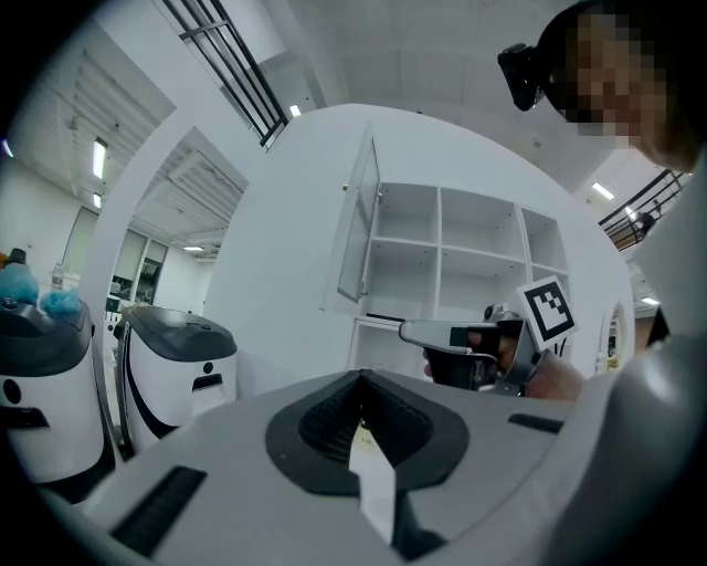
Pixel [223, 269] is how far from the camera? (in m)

1.138 m

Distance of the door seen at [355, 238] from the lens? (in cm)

44.5 cm

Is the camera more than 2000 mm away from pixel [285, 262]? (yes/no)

No

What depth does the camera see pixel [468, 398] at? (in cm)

6.1 cm

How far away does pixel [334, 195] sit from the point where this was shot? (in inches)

41.2 in

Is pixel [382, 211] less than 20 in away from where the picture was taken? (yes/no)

No

